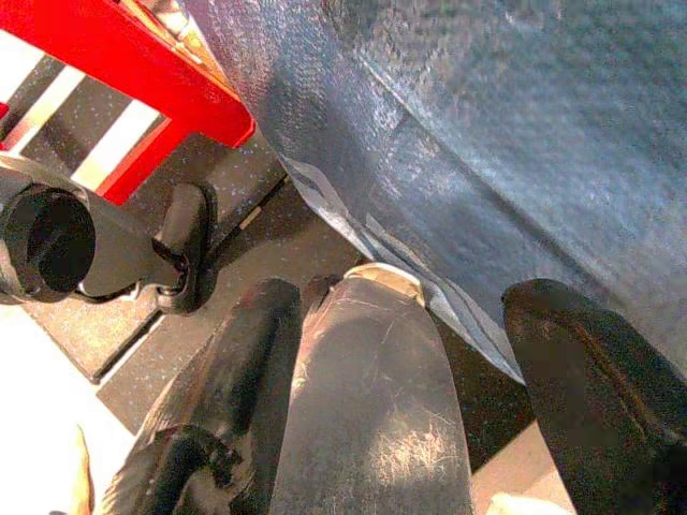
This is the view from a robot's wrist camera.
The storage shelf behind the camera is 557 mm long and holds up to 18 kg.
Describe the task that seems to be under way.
The gripper seems to be reaching for the edge of a large blue sheet or bag.
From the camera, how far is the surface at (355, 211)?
That's 8.3 in.
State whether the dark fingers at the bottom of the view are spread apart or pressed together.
The dark fingers are spread apart.
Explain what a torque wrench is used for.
It tightens a nut or bolt to a set amount of torque.
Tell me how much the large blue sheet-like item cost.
Can't tell from the photo.
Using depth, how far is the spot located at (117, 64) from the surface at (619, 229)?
Approximately 15.3 in.
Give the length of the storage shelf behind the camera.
557 mm
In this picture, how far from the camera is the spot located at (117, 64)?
Roughly 14.0 in from the viewpoint.
